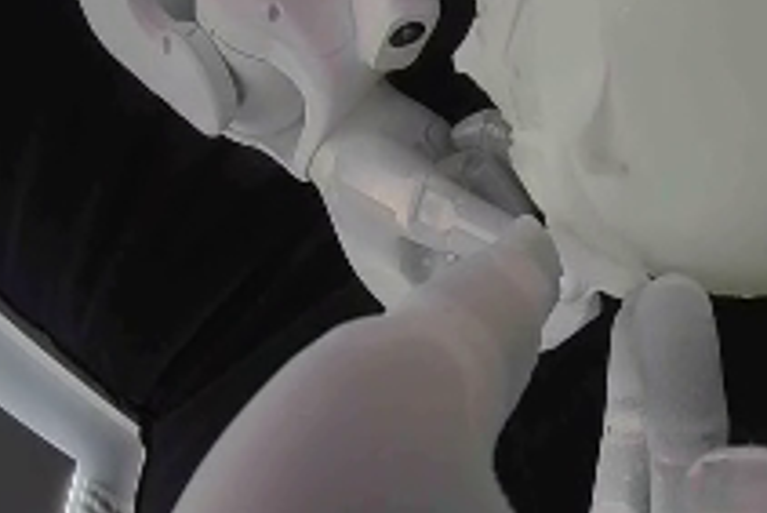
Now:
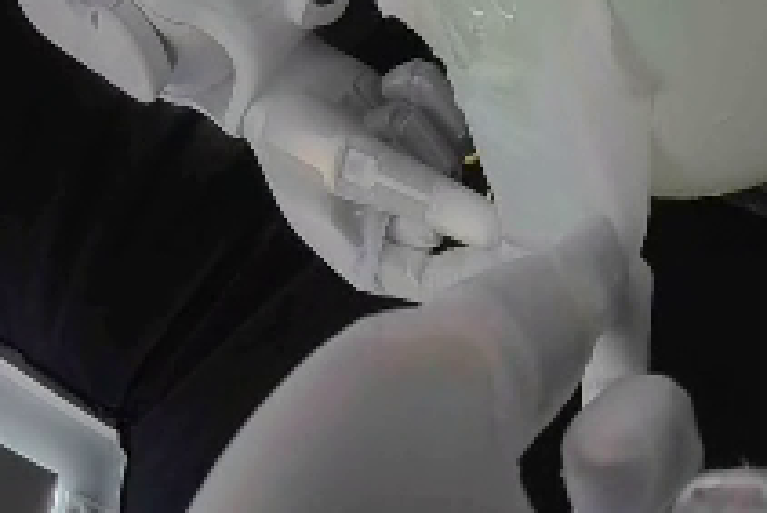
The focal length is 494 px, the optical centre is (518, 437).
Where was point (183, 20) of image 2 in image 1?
[255, 53]
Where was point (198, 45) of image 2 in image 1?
[268, 82]
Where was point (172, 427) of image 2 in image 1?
[193, 429]
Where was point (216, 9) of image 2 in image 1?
[289, 44]
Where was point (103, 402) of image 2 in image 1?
[127, 396]
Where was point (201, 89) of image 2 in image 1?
[270, 129]
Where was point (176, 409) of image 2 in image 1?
[198, 413]
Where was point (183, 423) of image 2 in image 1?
[204, 429]
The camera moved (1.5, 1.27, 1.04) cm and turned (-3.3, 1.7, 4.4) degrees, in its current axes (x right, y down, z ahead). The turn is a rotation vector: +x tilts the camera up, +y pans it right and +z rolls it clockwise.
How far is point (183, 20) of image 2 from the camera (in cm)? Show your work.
Same point in image 1: (255, 53)
Lens distortion: too large to triangulate
Depth ≈ 19.2 cm
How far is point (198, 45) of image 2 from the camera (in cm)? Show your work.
Same point in image 1: (268, 82)
Lens distortion: too large to triangulate
Depth ≈ 21.1 cm
